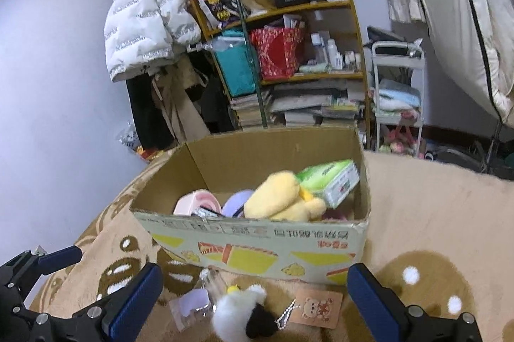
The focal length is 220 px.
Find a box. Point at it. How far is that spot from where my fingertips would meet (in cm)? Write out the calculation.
Where the fingertips would meet: pixel (256, 262), depth ~ 12.9 cm
Box: pixel (221, 163), depth ~ 32.5 cm
Ahead = object depth - fingertip depth = 32.5 - 12.9 = 19.6 cm
Right of the fingertips ~ -5.2 cm
Down from the fingertips ~ -9.3 cm
Distance = sqrt(ahead**2 + right**2 + down**2) = sqrt(19.6**2 + (-5.2)**2 + (-9.3)**2) = 22.3 cm
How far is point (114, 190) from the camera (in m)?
1.150
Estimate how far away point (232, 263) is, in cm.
24.0
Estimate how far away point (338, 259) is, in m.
0.176
